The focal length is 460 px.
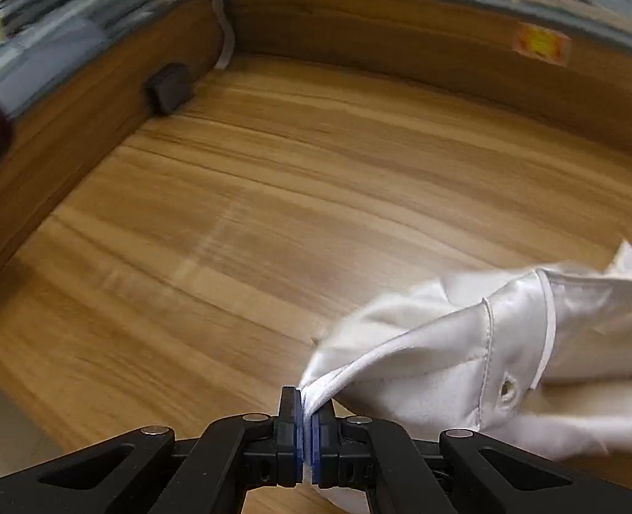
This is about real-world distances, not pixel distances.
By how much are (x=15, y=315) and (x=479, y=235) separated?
17.21 inches

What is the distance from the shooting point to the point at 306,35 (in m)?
0.558

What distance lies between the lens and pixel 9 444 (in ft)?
3.127

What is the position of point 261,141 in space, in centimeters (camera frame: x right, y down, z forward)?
(-5.9, -12.5, 48.8)

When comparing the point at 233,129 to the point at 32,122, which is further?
the point at 233,129

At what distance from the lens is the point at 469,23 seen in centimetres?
44.7

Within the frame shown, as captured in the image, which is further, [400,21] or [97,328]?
[400,21]

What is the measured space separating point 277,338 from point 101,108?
33.7cm

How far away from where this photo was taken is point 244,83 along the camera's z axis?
0.569 metres

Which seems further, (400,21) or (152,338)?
(400,21)

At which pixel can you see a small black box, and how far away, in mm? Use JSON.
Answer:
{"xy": [170, 87], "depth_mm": 514}

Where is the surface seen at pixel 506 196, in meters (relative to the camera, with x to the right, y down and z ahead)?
(0.178, -0.058, 0.405)

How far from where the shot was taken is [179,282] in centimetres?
38.3

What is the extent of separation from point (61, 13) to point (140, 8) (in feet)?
0.360

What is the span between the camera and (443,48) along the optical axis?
0.485 m

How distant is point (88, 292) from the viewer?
389mm

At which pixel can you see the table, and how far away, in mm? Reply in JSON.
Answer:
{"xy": [311, 203], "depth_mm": 424}

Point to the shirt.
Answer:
[612, 351]

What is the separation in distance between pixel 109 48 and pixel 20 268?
257 mm

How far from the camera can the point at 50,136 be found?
0.415m
